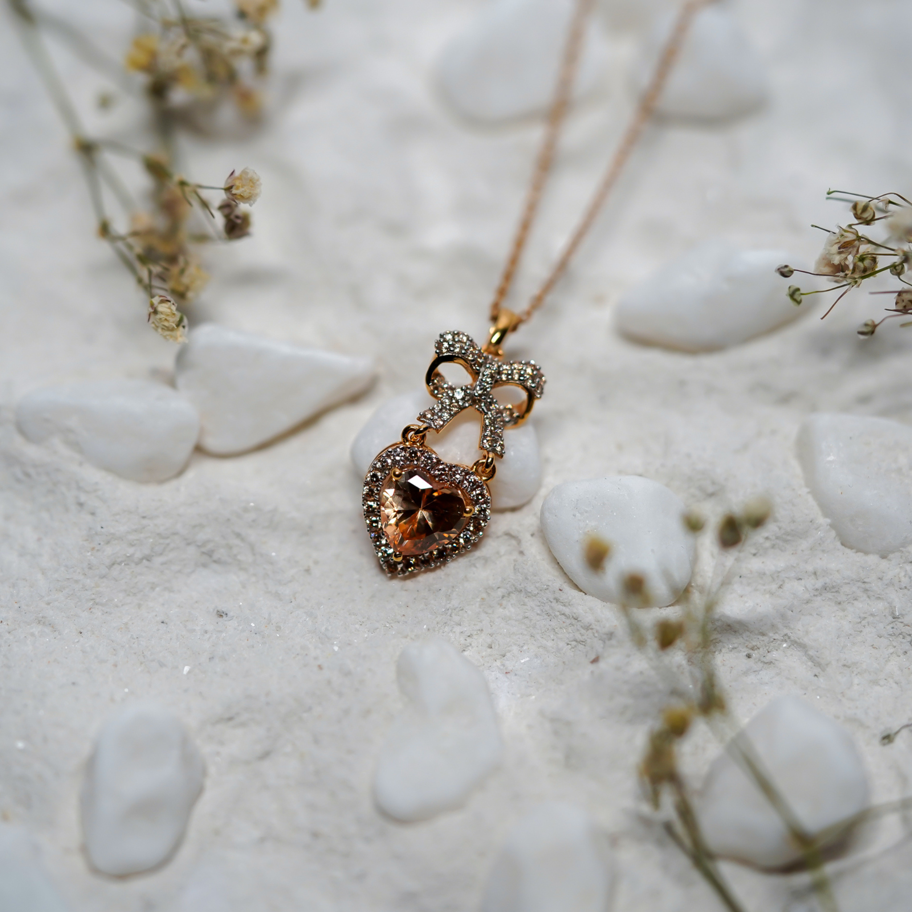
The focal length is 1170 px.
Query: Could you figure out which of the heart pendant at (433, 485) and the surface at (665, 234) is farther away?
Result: The surface at (665, 234)
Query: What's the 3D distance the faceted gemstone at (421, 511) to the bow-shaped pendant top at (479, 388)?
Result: Around 1.4 cm
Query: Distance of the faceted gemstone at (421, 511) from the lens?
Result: Around 11.6 cm
